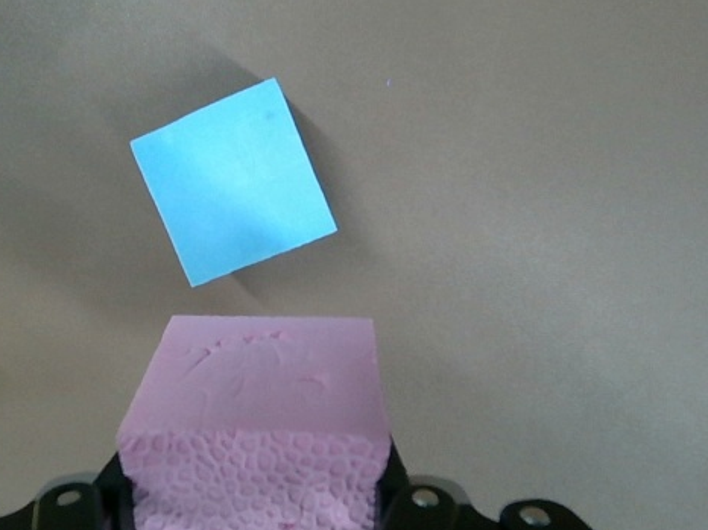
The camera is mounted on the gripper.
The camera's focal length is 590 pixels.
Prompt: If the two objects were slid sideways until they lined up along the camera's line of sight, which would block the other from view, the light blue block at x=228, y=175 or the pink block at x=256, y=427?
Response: the pink block

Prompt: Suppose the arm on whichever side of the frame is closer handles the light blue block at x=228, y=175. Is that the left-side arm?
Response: yes

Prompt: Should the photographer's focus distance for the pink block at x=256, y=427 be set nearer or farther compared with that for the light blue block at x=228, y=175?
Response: nearer

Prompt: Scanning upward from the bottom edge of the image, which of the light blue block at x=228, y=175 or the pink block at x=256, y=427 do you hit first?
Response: the pink block

